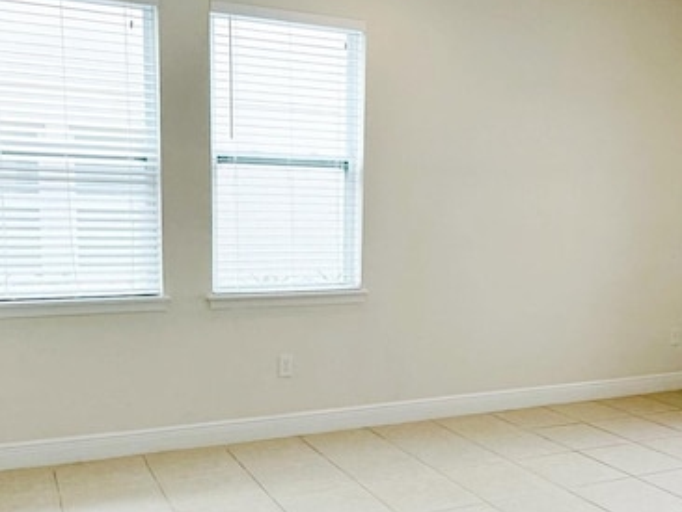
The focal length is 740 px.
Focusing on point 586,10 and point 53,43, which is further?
point 586,10

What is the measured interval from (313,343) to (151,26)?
1779 millimetres

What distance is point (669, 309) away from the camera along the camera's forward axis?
200 inches

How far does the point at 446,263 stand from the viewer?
14.2 feet

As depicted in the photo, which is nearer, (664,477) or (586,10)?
(664,477)

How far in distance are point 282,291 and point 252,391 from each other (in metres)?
0.56

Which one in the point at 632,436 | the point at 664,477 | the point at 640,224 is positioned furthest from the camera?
the point at 640,224

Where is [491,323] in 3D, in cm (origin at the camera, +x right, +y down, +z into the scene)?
(92, 41, 449)

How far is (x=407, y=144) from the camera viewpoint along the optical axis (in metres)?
4.17

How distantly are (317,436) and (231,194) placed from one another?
1.38 m

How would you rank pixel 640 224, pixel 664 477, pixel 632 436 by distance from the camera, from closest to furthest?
pixel 664 477 < pixel 632 436 < pixel 640 224

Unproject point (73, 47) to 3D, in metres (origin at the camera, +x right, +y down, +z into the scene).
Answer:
(-1.21, -0.94, 3.50)

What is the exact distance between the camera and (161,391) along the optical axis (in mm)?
3732

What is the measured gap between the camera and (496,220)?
14.6ft

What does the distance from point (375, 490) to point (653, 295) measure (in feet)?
9.15

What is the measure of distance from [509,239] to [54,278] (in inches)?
101

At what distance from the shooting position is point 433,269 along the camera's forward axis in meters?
4.30

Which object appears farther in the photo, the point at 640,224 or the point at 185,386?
the point at 640,224

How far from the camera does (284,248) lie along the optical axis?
396 centimetres

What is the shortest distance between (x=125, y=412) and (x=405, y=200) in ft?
6.12

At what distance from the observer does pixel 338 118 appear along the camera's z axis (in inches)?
159

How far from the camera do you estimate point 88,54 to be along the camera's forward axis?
11.6ft

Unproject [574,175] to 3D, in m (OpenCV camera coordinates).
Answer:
(1.48, -0.50, 4.67)
